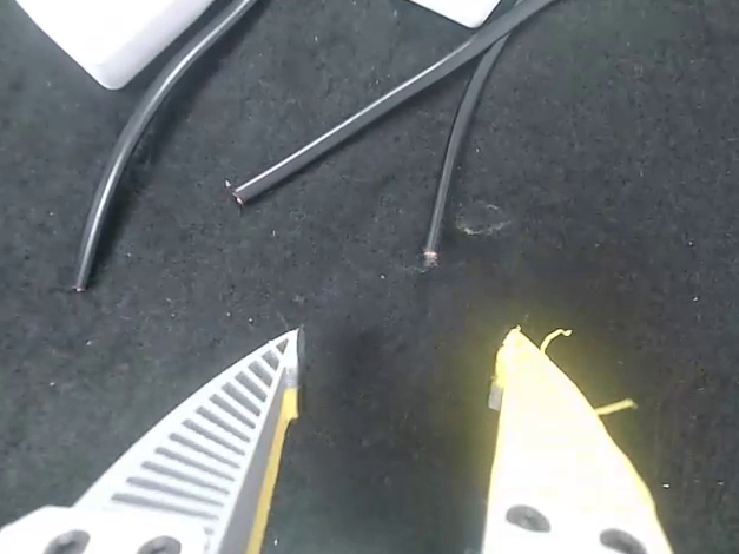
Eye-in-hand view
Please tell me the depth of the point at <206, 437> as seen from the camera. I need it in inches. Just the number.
3.6
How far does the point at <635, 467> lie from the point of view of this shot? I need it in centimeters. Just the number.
16.1
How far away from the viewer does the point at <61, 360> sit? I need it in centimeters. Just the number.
13.9
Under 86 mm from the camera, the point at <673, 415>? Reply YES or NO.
NO
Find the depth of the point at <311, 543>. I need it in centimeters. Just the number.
14.5
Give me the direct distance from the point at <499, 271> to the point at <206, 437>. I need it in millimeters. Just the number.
98
